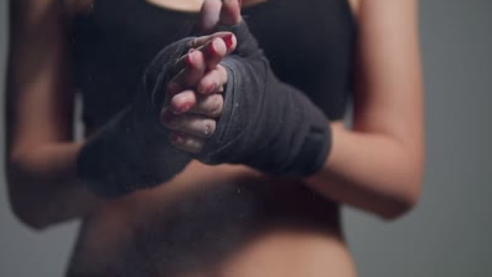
Question: How wide is the black hand wrap @ (135, 138) where the fingers would close on it? Use a full sentence.
Answer: The black hand wrap @ (135, 138) measures 8.1 centimeters across.

